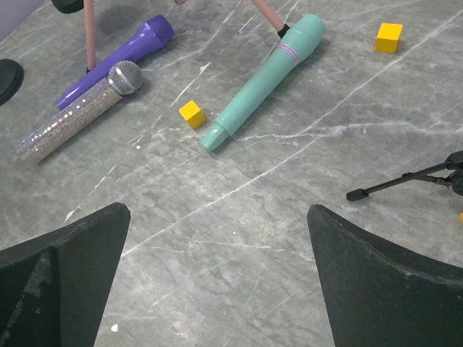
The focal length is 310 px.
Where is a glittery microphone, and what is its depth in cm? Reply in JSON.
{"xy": [37, 144], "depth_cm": 50.0}
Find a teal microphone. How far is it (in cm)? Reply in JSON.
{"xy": [302, 39], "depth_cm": 41.7}
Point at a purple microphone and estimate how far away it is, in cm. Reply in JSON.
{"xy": [150, 39], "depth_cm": 51.7}
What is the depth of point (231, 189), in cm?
40.3
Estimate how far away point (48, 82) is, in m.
0.598
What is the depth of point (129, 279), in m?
0.392
